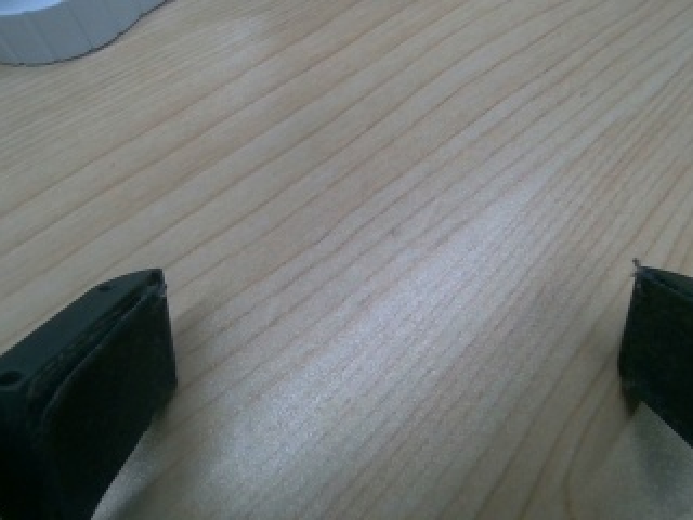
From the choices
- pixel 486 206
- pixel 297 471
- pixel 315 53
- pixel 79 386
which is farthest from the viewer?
pixel 315 53

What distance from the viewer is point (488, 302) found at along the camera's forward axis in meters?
0.102

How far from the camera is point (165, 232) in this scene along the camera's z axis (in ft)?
0.361

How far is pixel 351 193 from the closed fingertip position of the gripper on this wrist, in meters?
0.025

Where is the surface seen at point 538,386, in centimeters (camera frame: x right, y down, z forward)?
(3.8, 2.5, 9.4)

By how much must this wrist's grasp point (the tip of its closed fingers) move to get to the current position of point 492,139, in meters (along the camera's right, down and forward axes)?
(0.028, -0.039, 0.009)

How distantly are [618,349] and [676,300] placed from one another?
0.097 feet

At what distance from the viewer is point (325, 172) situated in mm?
118

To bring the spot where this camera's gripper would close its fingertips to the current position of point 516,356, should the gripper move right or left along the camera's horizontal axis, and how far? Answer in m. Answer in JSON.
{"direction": "right", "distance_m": 0.025}

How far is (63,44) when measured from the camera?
0.435 feet

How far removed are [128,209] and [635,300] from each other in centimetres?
10.9

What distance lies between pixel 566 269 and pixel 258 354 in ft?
0.231

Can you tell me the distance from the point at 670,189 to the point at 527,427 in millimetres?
72

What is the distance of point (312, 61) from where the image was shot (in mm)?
135

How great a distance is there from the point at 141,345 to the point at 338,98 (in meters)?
0.085

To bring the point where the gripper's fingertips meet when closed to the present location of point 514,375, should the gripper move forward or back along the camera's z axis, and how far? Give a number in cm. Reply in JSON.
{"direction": "back", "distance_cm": 1.9}

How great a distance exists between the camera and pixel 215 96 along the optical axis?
0.130 metres

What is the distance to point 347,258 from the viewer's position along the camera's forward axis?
0.107 meters

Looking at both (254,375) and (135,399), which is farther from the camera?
(254,375)

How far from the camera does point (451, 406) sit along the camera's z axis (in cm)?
9.2

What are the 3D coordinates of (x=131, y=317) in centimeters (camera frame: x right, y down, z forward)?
(-3.3, 0.9, 7.2)

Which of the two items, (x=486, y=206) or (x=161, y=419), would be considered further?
(x=486, y=206)

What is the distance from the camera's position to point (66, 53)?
0.135m

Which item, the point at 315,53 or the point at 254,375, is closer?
the point at 254,375

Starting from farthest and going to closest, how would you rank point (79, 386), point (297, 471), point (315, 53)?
point (315, 53) → point (297, 471) → point (79, 386)

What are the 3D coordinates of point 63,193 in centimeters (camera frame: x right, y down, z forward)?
(-7.0, -1.6, 11.5)
